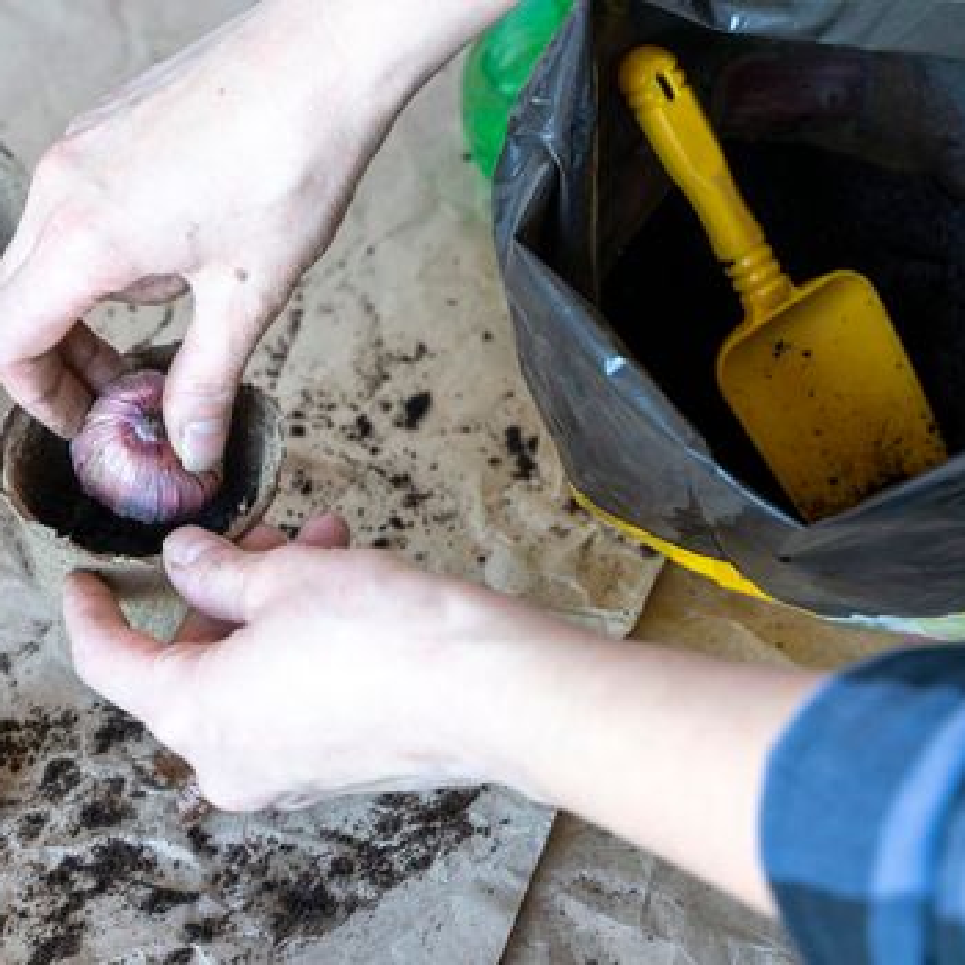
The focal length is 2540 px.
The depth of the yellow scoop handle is 0.704 m.
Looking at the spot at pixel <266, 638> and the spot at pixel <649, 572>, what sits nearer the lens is the spot at pixel <266, 638>.
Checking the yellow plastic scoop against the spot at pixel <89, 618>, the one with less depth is the spot at pixel <89, 618>.
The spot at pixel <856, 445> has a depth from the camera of 0.746 m.
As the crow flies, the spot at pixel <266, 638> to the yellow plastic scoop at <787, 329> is 0.234 m.
